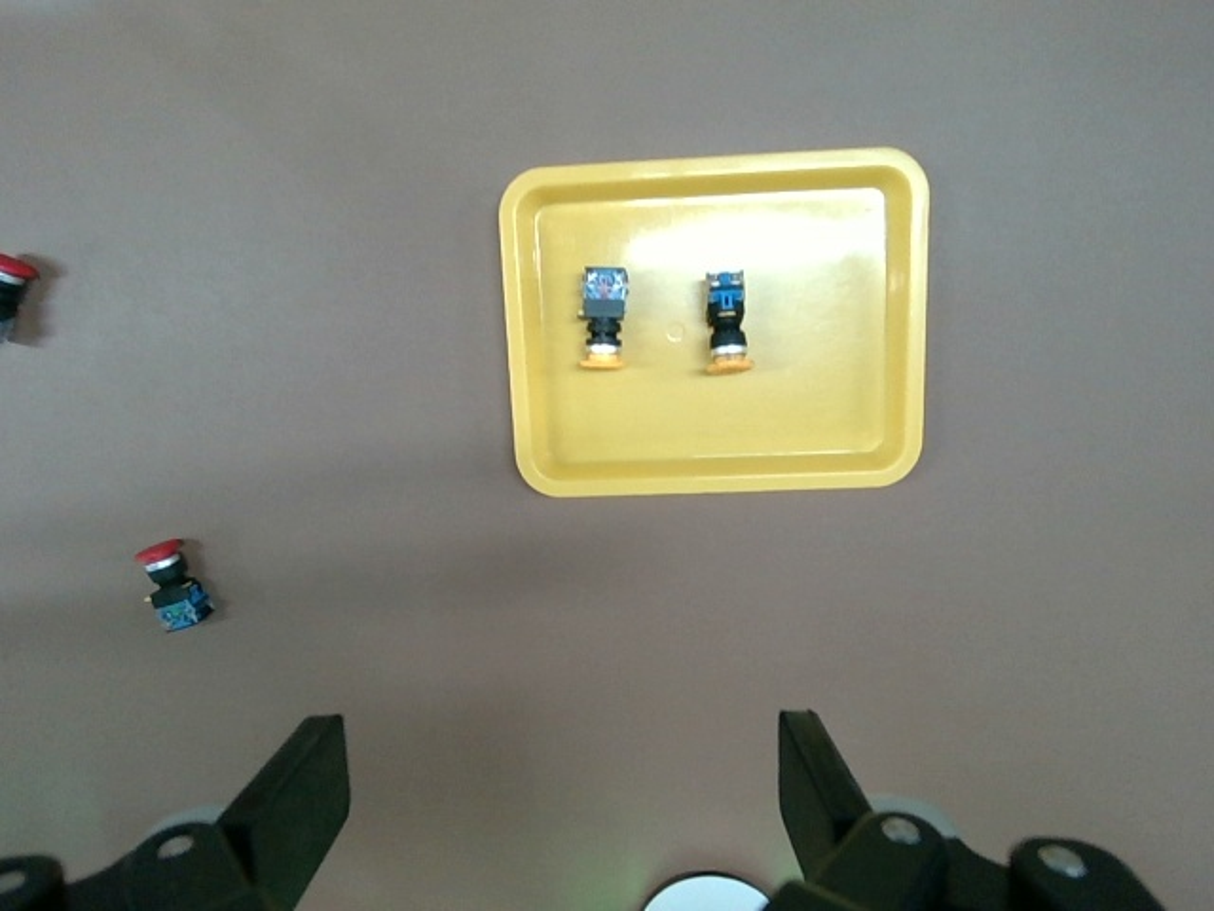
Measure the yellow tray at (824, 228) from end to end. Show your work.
True span ≈ 33.1 cm
Edge pixels: (509, 336), (924, 315)
Apparent span = √((924 − 509)² + (336 − 315)²) = 416 px
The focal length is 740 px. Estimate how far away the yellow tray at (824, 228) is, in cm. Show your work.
Distance from the camera = focal length × true span ÷ apparent span = 740 × 33.1 ÷ 416 = 58.9 cm
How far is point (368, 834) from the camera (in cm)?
72.2
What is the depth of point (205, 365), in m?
0.65
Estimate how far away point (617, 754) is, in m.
0.69
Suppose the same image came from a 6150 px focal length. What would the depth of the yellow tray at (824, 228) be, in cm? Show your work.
Distance from the camera = focal length × true span ÷ apparent span = 6150 × 33.1 ÷ 416 = 489.3 cm
